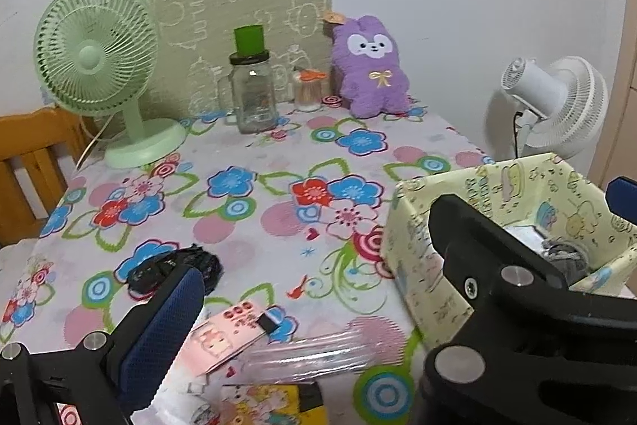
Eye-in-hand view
(1) Hit the green desk fan from its right side, as seen in the image: would it move toward the picture's middle?
Solution: No
(2) If the picture were gradually cropped from its left side, which of the purple plush bunny or the green desk fan would survive longer?
Solution: The purple plush bunny
(3) The purple plush bunny is smaller than the pink packet located at (229,331) in real life: false or true?
Solution: False
(4) Suppose the gripper picks items starting from the bottom of the frame and working up. Which of the pink packet located at (229,331) or the yellow tissue pack does it pick second?
Solution: The pink packet
(5) Subtracting the camera distance of the green desk fan from that of the pink packet located at (229,331), is the result negative or positive?
Solution: Negative
(6) Suppose the purple plush bunny gets the label 'larger item' and the yellow tissue pack gets 'smaller item'. Is that labeling mistaken?
Solution: No
